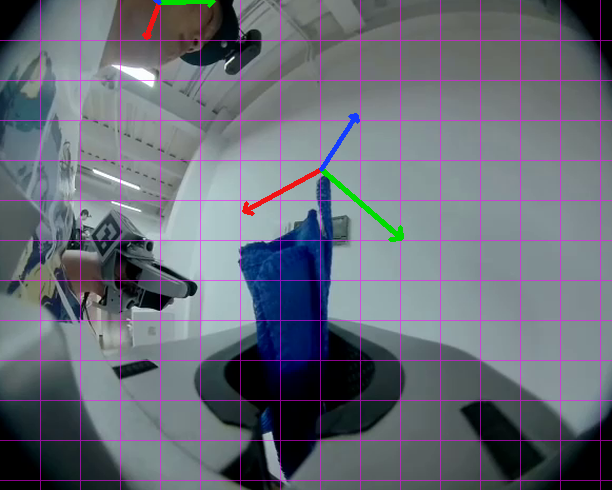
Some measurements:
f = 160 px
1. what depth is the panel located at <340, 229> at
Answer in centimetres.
About 47.6 centimeters.
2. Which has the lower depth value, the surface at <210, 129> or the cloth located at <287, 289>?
Should be the cloth located at <287, 289>.
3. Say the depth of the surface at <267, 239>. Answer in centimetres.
Roughly 70.4 centimeters from the viewpoint.
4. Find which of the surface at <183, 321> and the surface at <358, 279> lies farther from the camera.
The surface at <183, 321> is farther.
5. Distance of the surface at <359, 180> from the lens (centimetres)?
I'd estimate 47.6 centimeters.
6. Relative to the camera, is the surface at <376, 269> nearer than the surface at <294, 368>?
no
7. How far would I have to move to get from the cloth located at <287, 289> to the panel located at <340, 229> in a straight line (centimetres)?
Best guess: 42.4 centimeters.
